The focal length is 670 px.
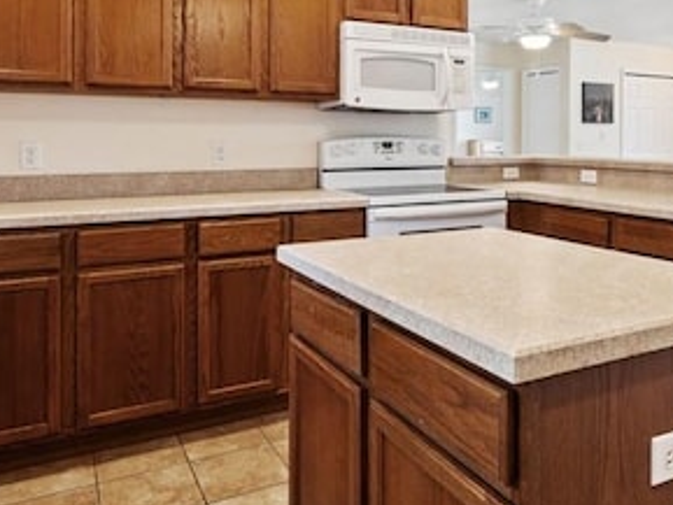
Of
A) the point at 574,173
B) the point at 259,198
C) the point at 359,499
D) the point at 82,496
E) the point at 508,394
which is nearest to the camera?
the point at 508,394

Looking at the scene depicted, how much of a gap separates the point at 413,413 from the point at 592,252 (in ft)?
2.36

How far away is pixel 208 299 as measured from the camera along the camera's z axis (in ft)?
9.47

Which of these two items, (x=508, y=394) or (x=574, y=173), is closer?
(x=508, y=394)

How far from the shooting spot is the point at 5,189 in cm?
312

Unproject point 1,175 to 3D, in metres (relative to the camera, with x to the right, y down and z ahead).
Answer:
(-1.46, -0.36, 3.12)

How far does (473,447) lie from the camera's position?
1081 millimetres

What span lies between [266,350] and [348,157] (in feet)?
3.87

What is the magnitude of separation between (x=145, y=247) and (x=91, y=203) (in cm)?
41

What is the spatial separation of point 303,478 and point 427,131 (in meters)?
2.58

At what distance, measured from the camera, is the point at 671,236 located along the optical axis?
2.59 m

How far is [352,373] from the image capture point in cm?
147

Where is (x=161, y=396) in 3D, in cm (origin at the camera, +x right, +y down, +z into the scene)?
(-68, 55, 289)

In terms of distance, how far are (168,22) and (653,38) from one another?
21.7 feet

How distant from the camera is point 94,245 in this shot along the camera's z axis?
2692 millimetres

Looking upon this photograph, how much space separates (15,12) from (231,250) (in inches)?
51.8

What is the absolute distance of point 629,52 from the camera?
7.86 meters

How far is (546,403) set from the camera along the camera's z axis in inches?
39.3

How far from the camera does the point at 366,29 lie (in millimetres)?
3356

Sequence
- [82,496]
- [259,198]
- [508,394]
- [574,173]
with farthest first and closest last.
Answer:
[574,173]
[259,198]
[82,496]
[508,394]

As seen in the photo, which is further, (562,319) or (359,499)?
(359,499)

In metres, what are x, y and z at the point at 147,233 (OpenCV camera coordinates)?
(-0.73, -0.09, 2.76)
